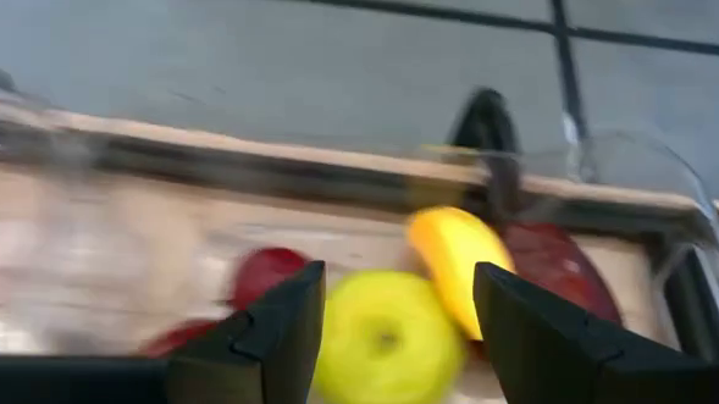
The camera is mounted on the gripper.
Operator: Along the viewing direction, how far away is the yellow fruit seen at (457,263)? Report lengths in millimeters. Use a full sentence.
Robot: From the viewpoint of this photo, the yellow fruit seen at (457,263) is 172 mm away.
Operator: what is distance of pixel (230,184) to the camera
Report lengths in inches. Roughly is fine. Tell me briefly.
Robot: In camera coordinates, pixel (230,184) has a depth of 11 in.
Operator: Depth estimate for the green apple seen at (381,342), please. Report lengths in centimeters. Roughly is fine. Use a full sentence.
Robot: From where the picture was taken, the green apple seen at (381,342) is about 16 cm away.
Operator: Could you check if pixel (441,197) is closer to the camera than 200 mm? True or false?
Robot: False
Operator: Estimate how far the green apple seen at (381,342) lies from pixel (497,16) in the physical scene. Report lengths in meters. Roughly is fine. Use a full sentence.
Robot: The actual distance between pixel (497,16) and the green apple seen at (381,342) is close to 1.86 m.
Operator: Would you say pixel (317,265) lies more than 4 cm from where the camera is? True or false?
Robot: True
